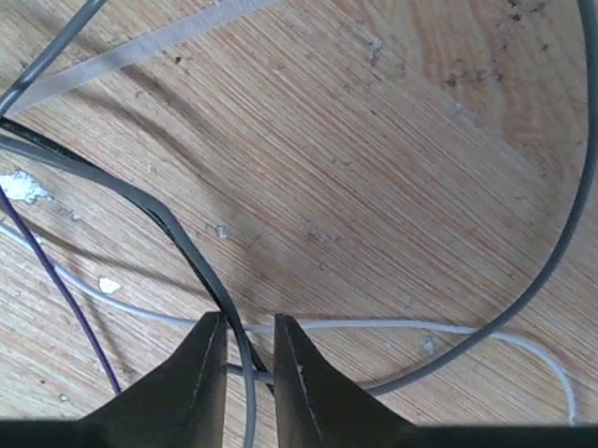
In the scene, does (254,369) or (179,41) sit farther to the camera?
(254,369)

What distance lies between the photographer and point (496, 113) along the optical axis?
0.481 feet

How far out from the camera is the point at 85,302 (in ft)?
0.507

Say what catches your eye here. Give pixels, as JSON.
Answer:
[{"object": "zip tie", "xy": [236, 6]}]

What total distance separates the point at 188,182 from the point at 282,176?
0.024 metres

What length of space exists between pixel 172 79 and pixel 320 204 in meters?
0.048

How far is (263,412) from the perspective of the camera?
17.1cm

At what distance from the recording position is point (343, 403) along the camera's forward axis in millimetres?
86

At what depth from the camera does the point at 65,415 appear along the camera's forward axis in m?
0.166

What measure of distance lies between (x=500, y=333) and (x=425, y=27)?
88 mm

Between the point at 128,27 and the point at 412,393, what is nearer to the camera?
the point at 128,27

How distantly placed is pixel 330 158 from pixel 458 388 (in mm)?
81

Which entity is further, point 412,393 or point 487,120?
point 412,393

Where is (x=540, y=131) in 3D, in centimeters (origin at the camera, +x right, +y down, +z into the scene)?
(6.0, -2.3, 14.9)

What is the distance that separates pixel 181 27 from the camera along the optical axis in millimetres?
134

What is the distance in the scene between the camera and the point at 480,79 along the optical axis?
144 mm

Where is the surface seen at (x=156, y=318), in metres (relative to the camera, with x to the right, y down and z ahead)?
(-0.040, 0.026, 0.158)

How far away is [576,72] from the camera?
145 millimetres
